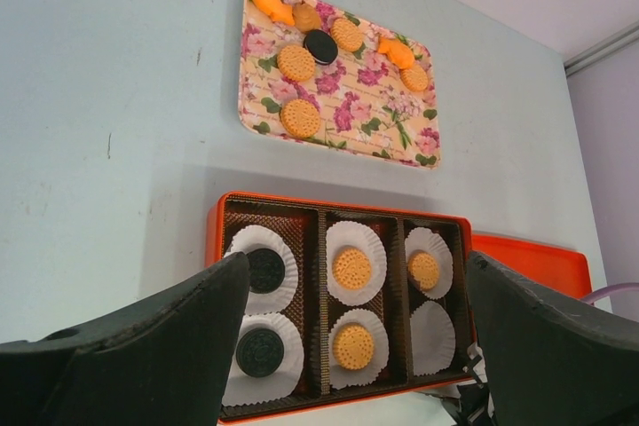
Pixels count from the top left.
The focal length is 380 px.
- Scanning the image from left to right, would you reach the black packed cookie at (320,44) after or before the gripper?
= before
- If the picture were mirrored top-to-bottom, would the white paper cup at (255,237) then sit nearer the bottom edge than the black packed cookie at (320,44)?
= no
